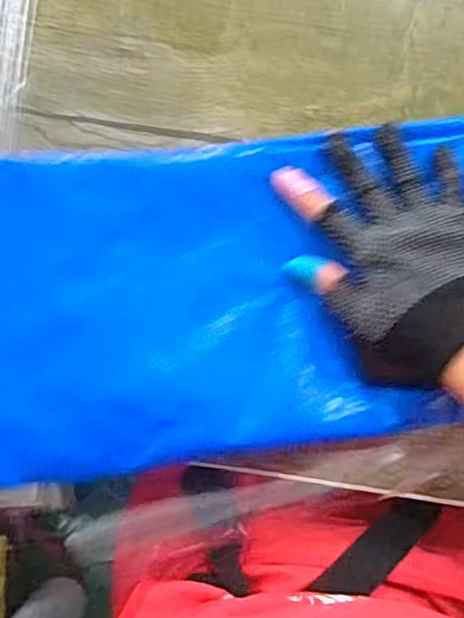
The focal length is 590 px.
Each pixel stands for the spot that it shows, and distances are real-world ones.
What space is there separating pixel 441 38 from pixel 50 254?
297mm

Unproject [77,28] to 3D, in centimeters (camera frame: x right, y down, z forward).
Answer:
(-10.2, -19.0, 41.0)

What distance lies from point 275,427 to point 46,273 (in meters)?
0.170

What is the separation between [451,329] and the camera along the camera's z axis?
36.1 centimetres

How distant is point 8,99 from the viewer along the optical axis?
417 mm

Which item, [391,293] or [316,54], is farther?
[316,54]

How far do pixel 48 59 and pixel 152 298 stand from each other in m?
0.179

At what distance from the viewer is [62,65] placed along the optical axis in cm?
41.0

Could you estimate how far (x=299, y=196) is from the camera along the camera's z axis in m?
0.379

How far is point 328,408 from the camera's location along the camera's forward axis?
378 mm

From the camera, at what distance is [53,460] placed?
0.370 metres

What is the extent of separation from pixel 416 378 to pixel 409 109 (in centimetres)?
18.4

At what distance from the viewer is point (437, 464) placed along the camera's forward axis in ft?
1.281

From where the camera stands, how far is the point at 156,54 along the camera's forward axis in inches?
16.01

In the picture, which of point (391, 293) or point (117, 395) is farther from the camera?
point (117, 395)

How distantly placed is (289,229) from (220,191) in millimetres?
51

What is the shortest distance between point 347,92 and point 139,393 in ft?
0.798

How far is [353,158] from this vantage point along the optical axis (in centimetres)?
37.8

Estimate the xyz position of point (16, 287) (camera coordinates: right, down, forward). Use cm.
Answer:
(-12.4, -1.4, 37.2)

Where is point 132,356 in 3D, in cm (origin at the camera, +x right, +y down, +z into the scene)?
(-5.9, 2.9, 38.1)
